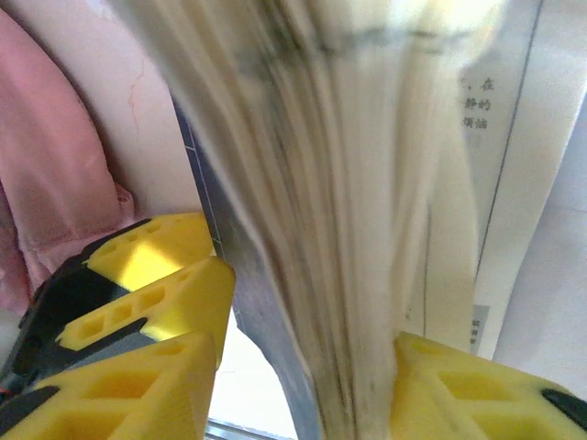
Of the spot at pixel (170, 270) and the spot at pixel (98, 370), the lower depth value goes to the spot at pixel (98, 370).
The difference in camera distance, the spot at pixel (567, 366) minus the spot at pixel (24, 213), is -0.060 m.
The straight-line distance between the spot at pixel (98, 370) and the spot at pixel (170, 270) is 0.111 m.
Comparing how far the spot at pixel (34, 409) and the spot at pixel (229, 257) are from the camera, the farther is the spot at pixel (229, 257).
